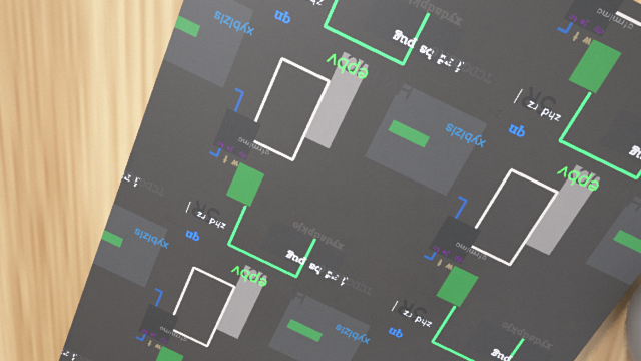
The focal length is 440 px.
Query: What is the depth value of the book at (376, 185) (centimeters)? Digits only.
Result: 14.1
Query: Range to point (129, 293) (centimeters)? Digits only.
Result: 16.1
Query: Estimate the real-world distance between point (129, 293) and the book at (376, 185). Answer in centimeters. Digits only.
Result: 9.9
